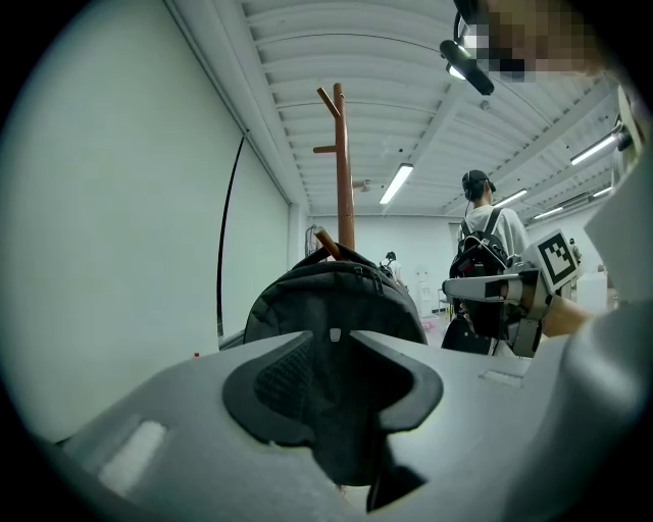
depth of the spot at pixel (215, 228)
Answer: Approximately 3.5 ft
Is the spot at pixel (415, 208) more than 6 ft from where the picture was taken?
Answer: Yep
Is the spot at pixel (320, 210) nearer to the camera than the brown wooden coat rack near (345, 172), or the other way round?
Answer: The brown wooden coat rack near (345, 172)
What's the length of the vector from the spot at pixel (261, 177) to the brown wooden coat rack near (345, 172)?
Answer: Approximately 6.5 ft
